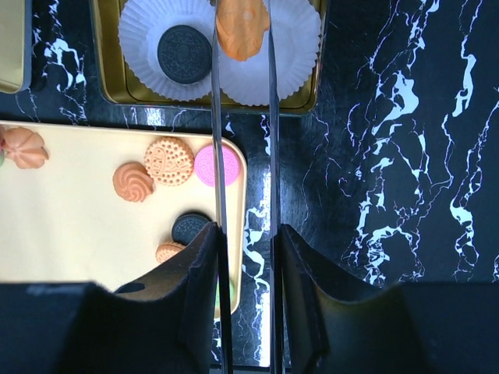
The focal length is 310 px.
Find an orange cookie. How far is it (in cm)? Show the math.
Location: (168, 159)
Edges: (152, 143), (187, 179)
Apparent size = sqrt((187 - 152)^2 + (179 - 143)^2) = 50 px
Physical size: about 4.8 cm
Depth = focal length * physical size / apparent size = 310 * 4.8 / 50 = 29.8 cm
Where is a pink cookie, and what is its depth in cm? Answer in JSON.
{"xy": [203, 163], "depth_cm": 29.6}
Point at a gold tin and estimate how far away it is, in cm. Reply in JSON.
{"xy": [122, 87], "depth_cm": 27.0}
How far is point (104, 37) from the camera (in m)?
0.233
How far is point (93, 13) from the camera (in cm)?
21.7
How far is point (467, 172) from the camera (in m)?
0.298
